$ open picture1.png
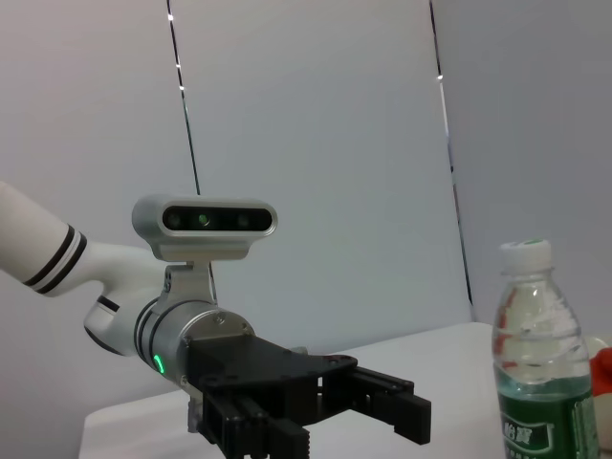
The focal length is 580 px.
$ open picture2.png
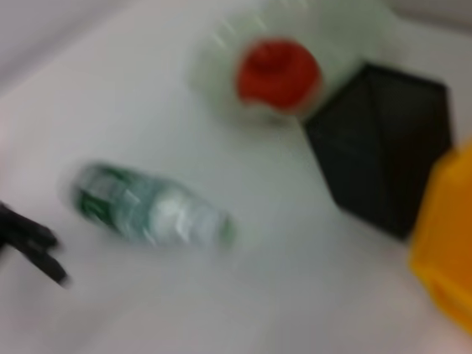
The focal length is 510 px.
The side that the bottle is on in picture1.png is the right.
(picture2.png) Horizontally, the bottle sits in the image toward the left.
